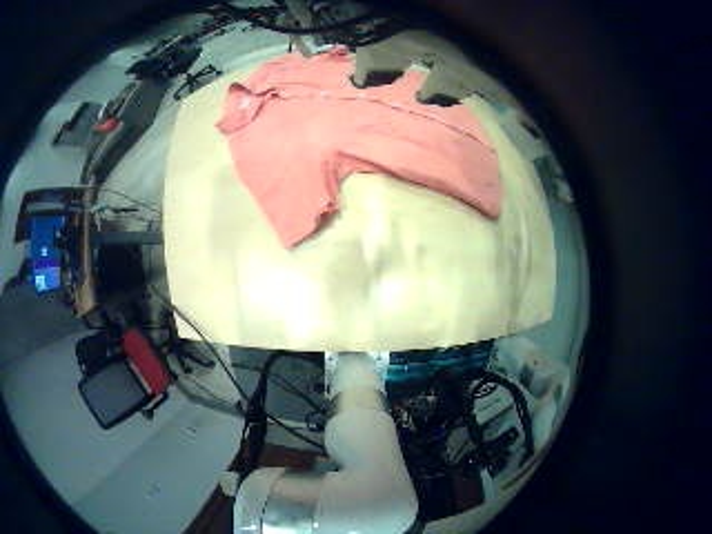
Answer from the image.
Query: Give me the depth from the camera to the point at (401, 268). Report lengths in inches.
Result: 9.2
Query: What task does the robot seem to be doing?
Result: Probably folding or handling clothing
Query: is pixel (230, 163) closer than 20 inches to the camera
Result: yep
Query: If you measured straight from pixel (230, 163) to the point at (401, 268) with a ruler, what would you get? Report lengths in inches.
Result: 14.5
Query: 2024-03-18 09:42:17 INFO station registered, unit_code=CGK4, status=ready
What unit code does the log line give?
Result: The unit code in the log line is CGK4.
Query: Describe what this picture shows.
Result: A fisheye view shows a pinkish-red shirt lying folded over on a pale yellow surface, with a robot arm below it and cables and equipment around the edges.
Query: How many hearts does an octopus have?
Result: Three hearts
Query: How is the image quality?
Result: Slightly blurry, with strong fisheye distortion and dark edges
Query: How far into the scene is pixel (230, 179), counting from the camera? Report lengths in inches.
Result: 10.6
